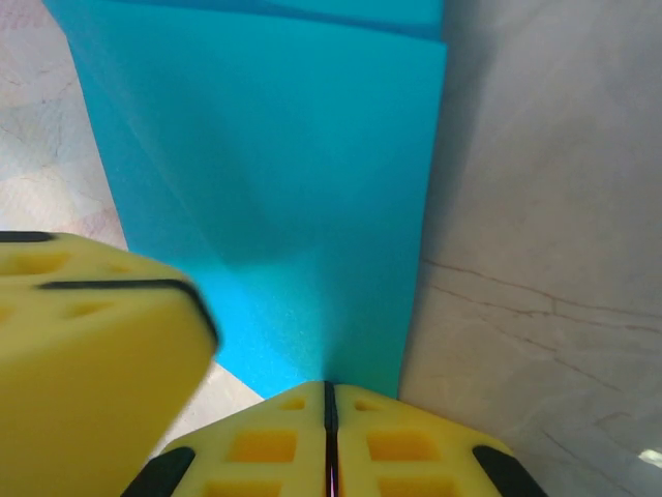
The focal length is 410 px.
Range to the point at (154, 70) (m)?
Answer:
0.080 m
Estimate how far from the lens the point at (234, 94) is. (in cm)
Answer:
6.9 cm
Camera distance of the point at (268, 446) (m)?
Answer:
0.070 m
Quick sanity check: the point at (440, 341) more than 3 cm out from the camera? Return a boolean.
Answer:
true
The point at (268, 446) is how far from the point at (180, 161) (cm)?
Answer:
6.0 cm
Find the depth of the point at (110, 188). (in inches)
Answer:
4.6 in
